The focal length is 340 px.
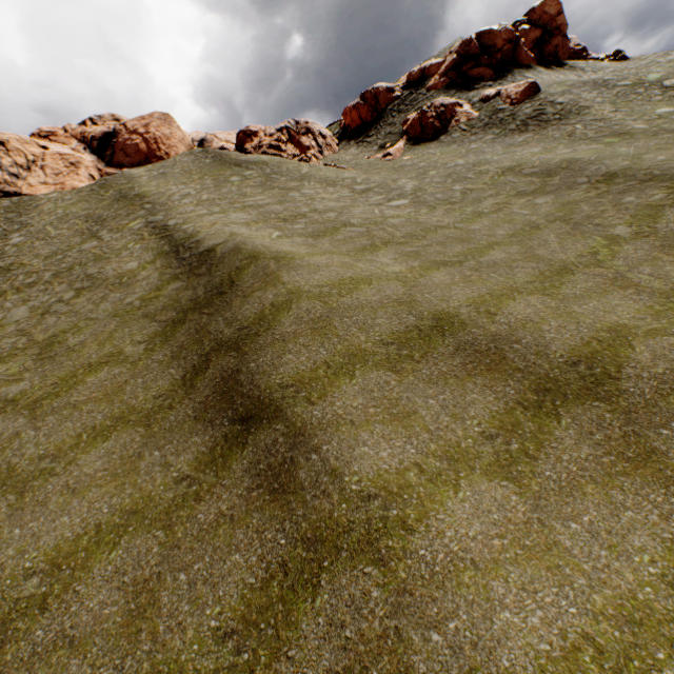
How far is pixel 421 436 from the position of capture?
727 cm

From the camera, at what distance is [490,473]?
6.64m

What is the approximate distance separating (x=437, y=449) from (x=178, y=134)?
43734mm

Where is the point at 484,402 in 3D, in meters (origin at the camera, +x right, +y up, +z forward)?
(3.46, -1.54, 7.88)

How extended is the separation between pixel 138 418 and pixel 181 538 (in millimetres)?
4101

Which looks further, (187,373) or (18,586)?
(187,373)

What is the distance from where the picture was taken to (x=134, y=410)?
9609 mm

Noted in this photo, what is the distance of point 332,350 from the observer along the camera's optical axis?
29.9ft

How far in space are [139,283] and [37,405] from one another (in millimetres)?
6845

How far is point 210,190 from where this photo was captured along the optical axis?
2502cm

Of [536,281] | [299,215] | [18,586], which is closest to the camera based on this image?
[18,586]

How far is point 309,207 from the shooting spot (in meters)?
20.8

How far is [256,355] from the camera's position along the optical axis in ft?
30.3

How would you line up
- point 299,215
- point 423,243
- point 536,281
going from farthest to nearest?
1. point 299,215
2. point 423,243
3. point 536,281

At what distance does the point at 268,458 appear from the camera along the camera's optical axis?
7.11 meters

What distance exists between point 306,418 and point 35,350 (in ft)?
39.9

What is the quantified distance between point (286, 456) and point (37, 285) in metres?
18.1

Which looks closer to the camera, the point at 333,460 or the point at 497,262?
the point at 333,460

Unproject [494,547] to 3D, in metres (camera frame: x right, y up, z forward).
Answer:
(2.53, -3.38, 5.41)

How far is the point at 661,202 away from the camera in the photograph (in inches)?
561

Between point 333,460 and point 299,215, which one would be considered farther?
point 299,215

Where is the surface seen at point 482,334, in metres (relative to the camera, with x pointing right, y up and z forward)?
(4.10, 0.07, 9.48)

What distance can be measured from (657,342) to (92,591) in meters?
13.4
